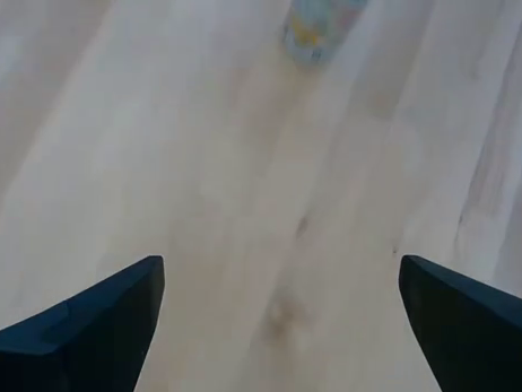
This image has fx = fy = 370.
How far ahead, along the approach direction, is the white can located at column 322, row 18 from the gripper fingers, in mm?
239 mm.
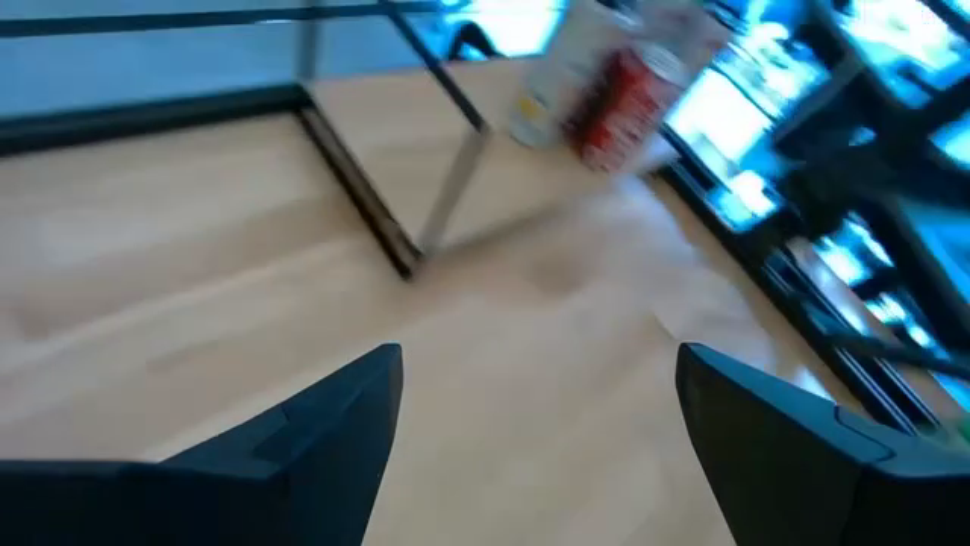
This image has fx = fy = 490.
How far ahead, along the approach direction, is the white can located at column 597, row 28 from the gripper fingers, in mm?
374 mm.
